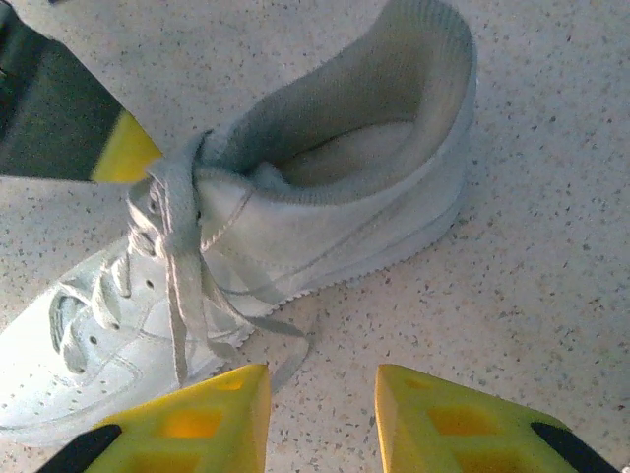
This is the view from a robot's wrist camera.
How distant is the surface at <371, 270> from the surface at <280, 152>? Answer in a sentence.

The direct distance between the surface at <280, 152> and the surface at <371, 270> works out to 8.0 cm.

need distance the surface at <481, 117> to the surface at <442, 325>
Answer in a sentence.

The surface at <481, 117> and the surface at <442, 325> are 13.1 cm apart.

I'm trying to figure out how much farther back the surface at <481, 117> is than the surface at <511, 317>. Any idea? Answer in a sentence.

The extra depth of the surface at <481, 117> over the surface at <511, 317> is 3.9 cm.

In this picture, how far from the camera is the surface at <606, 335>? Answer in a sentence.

In camera coordinates, the surface at <606, 335> has a depth of 18.6 cm.

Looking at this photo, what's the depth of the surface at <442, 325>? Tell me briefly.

The camera depth at the surface at <442, 325> is 20.3 cm.

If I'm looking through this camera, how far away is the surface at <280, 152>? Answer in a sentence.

From where the picture was taken, the surface at <280, 152> is about 18.6 cm away.

